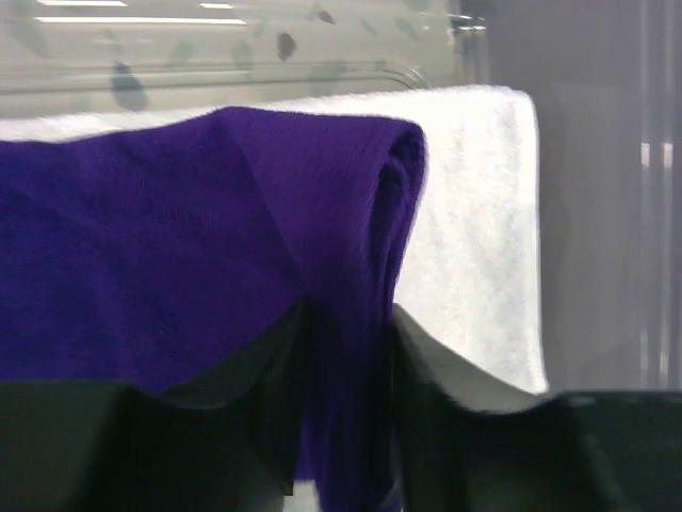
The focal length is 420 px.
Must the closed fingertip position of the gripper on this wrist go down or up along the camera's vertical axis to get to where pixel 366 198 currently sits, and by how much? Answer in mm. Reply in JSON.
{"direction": "up", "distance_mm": 37}

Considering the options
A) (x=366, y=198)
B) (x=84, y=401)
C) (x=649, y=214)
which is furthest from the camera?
(x=649, y=214)

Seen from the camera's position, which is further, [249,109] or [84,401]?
[249,109]

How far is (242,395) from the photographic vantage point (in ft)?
0.224

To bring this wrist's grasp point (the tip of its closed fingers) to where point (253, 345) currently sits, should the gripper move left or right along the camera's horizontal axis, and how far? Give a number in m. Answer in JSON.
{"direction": "left", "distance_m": 0.022}

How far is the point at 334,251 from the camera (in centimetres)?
12.9

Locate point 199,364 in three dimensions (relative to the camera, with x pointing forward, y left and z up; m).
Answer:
(0.160, 0.057, -0.039)

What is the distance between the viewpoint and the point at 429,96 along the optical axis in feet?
0.679

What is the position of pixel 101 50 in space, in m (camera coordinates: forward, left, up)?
(0.174, 0.104, 0.089)

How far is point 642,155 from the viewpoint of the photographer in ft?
0.587

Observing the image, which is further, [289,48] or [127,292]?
[289,48]

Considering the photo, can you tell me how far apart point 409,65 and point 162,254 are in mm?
158

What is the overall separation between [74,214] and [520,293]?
20.9cm

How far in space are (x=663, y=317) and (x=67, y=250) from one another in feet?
0.811

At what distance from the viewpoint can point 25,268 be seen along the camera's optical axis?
148mm

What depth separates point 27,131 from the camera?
0.154 m

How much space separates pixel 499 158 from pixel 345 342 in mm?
140

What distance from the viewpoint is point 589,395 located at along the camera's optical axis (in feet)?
0.109

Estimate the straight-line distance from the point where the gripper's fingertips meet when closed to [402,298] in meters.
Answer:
0.063

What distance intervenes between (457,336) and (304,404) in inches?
4.77

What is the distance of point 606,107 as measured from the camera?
0.611ft

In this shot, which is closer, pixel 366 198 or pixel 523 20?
pixel 366 198

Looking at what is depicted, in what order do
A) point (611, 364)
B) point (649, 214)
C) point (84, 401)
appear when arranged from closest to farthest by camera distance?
1. point (84, 401)
2. point (649, 214)
3. point (611, 364)

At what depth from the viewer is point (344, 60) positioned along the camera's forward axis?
210mm

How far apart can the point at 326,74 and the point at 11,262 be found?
0.155 m

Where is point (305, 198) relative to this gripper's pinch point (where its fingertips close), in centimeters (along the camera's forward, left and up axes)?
(-1.3, 1.3, 3.9)

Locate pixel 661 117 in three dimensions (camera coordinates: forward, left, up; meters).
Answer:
(0.172, -0.130, 0.060)
